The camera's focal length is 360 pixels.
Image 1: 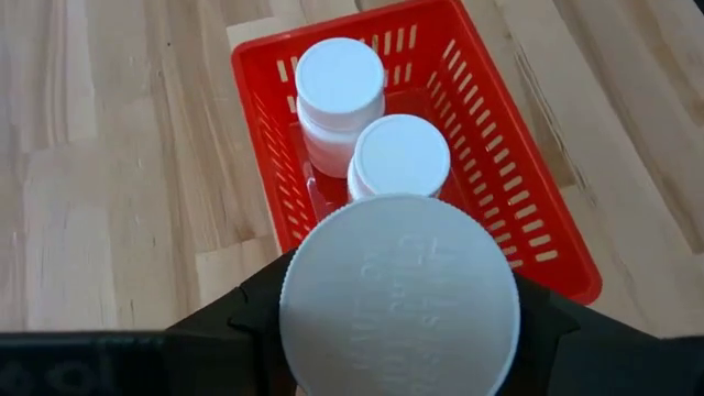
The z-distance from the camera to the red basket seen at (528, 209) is 15.8 cm.
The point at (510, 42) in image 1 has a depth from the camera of 23.2 cm.
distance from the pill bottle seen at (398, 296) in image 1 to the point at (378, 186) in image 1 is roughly 6.5 cm
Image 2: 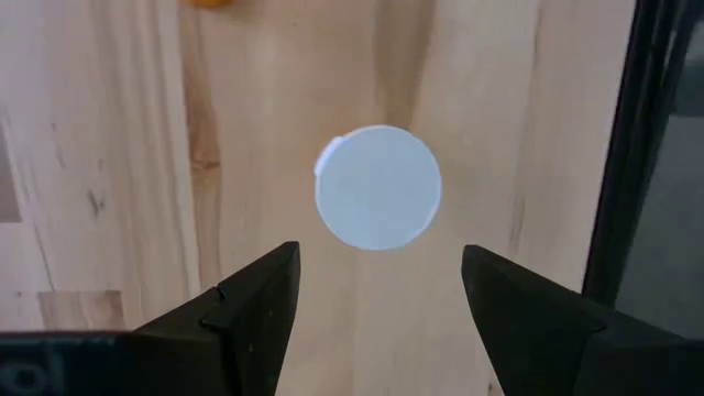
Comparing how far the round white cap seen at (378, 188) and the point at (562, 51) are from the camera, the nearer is the round white cap seen at (378, 188).
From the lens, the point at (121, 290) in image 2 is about 19.4 cm away.
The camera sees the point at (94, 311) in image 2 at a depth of 19.6 cm.
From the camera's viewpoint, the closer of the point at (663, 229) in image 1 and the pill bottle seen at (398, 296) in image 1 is the pill bottle seen at (398, 296) in image 1.
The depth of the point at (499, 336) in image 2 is 8.6 cm.
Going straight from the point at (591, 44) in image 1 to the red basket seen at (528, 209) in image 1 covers 15.2 cm.
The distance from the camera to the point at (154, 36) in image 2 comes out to 16.7 cm.
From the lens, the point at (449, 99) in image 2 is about 18.3 cm away.
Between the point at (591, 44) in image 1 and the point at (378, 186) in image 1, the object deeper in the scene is the point at (591, 44) in image 1.
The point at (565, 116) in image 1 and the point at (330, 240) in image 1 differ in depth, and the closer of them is the point at (330, 240) in image 1.
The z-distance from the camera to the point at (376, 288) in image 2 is 20.5 cm.
